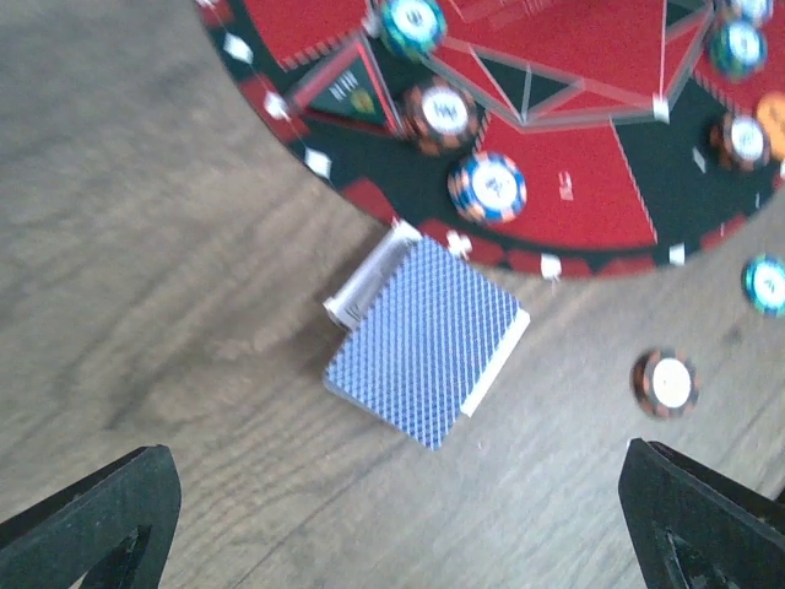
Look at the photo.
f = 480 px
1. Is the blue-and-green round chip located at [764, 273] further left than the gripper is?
no
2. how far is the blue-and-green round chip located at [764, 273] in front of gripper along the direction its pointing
I'd say 9.2 in.
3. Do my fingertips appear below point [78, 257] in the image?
Yes.
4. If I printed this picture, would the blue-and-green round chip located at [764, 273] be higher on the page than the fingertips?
Yes.
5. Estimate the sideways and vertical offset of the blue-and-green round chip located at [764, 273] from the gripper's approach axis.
You'd move 9.9 in right and 2.0 in down.
